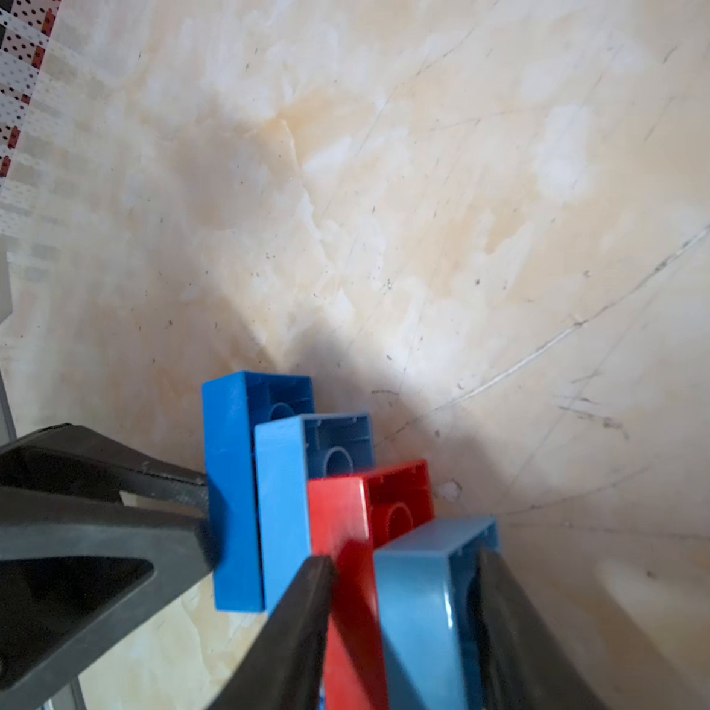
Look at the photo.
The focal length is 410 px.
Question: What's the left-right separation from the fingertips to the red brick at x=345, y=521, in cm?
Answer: Left: 1.3 centimeters

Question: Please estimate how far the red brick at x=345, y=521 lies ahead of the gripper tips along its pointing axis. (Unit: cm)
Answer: 0.7 centimeters

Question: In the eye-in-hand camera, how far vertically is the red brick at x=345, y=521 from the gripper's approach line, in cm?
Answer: Up: 1.2 centimeters

